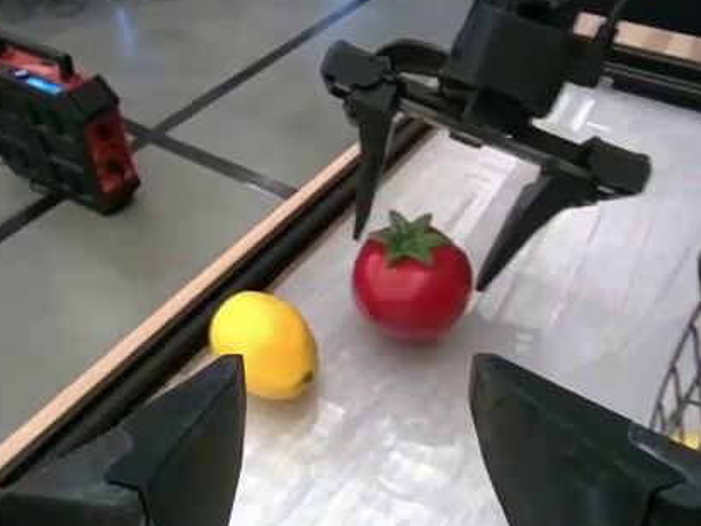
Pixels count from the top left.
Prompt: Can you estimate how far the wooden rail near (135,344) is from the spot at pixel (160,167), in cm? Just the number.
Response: 170.8

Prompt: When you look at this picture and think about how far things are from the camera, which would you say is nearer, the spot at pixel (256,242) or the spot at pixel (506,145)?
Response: spot at pixel (506,145)

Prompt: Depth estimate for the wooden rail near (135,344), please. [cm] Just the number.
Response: 31.2

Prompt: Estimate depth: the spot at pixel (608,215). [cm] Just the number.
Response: 44.1

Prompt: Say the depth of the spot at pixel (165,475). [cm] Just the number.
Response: 6.1

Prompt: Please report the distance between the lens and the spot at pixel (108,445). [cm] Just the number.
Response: 6.6

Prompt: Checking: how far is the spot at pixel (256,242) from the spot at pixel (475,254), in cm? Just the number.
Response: 15.7

